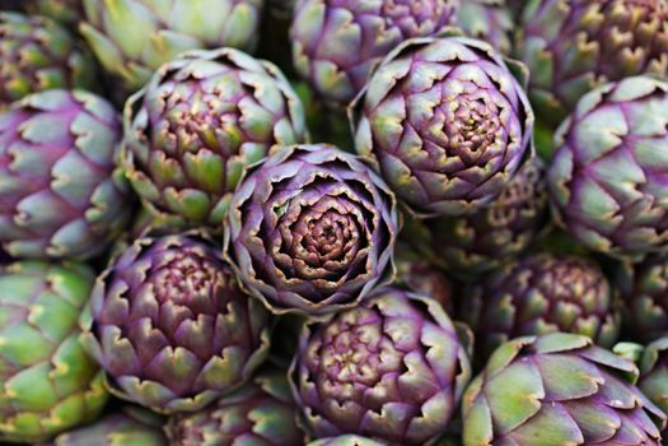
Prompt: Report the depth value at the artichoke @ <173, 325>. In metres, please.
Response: 0.59 metres

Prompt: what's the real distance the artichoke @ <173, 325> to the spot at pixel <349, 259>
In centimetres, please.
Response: 9 centimetres

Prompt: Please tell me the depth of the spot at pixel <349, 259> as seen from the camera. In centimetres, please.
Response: 56 centimetres

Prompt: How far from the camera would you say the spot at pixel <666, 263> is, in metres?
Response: 0.65 metres

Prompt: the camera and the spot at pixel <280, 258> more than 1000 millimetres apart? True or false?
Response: false

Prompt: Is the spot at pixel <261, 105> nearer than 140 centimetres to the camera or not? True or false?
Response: true

